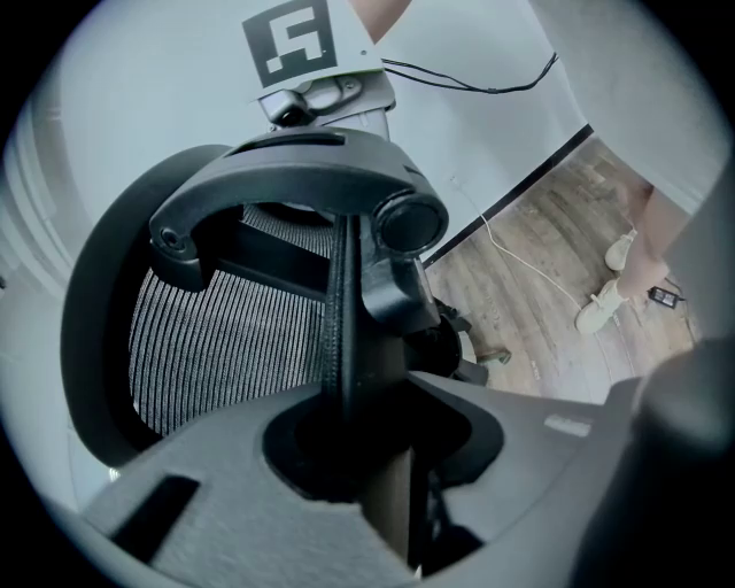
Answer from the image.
Can you measure point [361, 301] to point [441, 263] (mm)? No need to be exact. Tell me briefly. About 1288mm.
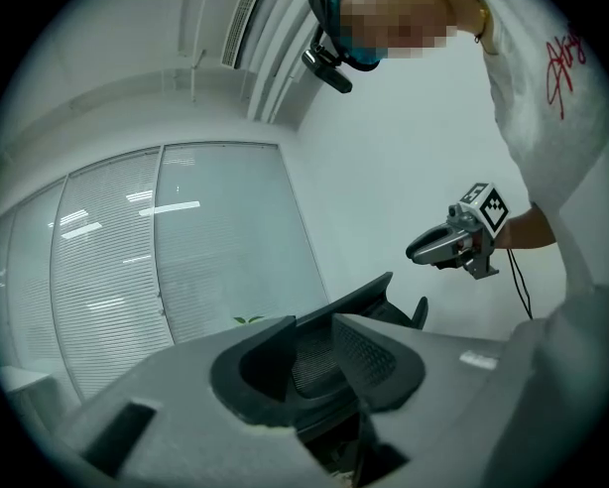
Can you measure point [243, 222] to point [377, 269] (mm)? No need to be exact. Tell me briefly. About 1092mm.
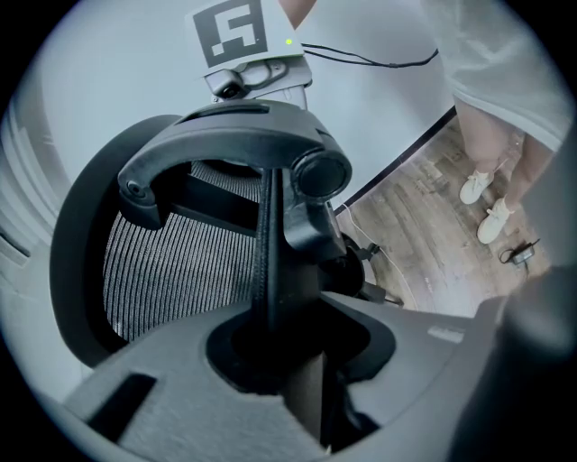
Can you measure point [373, 169] to point [349, 195] (mm)? No need to be exact. Tell me briefly. About 290mm.
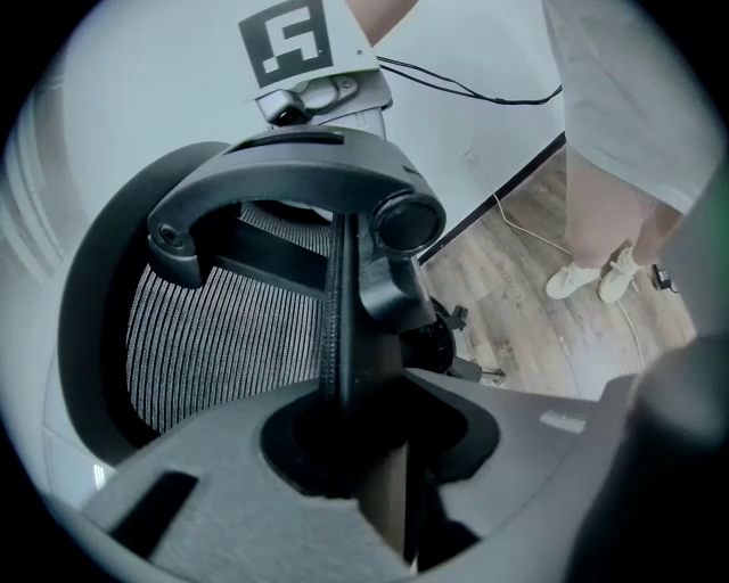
Can you measure point [490, 293] to point [399, 305] (mm)? No need to be exact. Tell me briefly. About 1045mm.
